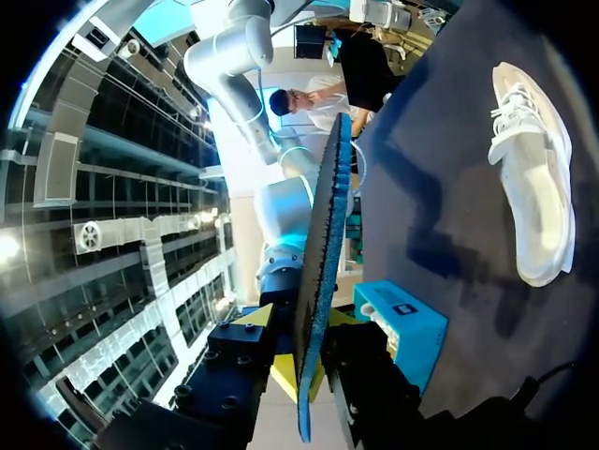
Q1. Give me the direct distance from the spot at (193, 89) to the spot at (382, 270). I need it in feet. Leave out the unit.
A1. 24.0

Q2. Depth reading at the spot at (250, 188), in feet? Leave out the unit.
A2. 6.9

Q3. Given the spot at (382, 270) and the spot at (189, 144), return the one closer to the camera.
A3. spot at (382, 270)

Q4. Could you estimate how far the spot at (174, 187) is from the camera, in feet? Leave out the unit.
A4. 17.2

